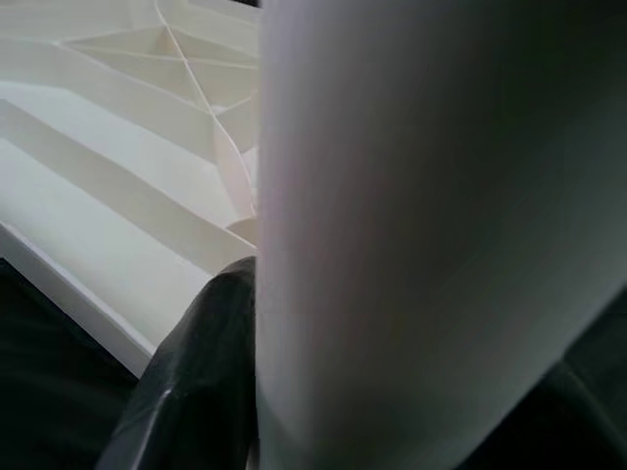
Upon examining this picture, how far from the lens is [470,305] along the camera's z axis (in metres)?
0.057

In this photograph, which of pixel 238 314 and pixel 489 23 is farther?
pixel 238 314

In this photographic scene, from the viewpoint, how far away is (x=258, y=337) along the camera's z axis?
6.1 cm

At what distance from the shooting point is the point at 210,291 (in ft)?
0.230

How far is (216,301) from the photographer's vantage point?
66 millimetres

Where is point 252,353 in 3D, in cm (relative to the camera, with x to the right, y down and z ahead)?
(-0.9, 1.9, 6.1)

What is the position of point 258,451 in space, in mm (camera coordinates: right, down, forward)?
(-9, 36, 65)

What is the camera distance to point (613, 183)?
0.050 metres

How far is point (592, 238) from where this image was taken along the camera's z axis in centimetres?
5.7

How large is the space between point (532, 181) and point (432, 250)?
0.047 feet

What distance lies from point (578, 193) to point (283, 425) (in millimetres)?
52

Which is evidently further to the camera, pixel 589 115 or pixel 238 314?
pixel 238 314

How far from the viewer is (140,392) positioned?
57mm

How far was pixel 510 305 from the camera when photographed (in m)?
0.060
